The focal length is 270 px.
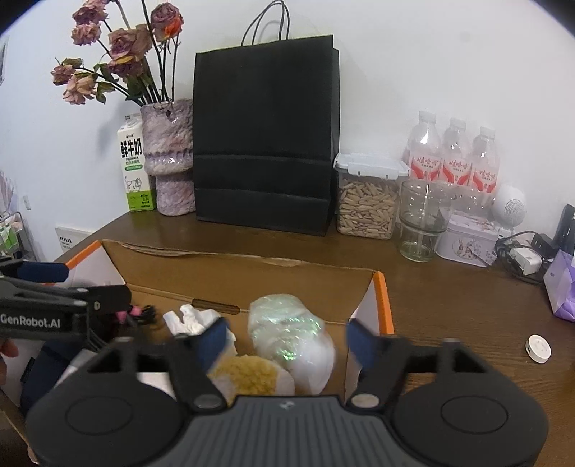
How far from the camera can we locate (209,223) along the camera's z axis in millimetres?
494

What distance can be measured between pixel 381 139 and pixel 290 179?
19.8cm

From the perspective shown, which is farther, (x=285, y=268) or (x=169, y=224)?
(x=169, y=224)

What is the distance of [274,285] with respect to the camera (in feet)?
0.847

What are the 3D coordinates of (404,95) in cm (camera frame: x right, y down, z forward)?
(21.2, -30.0, 38.7)

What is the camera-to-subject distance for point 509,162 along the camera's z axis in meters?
0.374

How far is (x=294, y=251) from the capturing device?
0.413m

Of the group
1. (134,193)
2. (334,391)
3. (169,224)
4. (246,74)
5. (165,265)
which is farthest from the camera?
(134,193)

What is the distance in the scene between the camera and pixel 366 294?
0.238 metres

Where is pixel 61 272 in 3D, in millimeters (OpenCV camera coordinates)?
(-222, 12, 191)

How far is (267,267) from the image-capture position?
0.247 meters

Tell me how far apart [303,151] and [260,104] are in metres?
0.106

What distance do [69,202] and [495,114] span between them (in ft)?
4.504

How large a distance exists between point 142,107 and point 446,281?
2.015 feet

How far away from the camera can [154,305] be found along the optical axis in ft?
0.942

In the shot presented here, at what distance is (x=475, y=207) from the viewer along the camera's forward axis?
1.297ft

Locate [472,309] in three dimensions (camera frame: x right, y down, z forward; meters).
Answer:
(0.237, 0.064, 0.282)

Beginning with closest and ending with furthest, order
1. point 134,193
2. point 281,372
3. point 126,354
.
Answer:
point 126,354 < point 281,372 < point 134,193

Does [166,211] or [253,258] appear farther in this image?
[166,211]

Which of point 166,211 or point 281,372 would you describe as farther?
point 166,211

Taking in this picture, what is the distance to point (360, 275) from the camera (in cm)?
23.3

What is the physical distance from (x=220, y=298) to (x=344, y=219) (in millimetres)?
252

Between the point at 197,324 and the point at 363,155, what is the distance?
0.404m
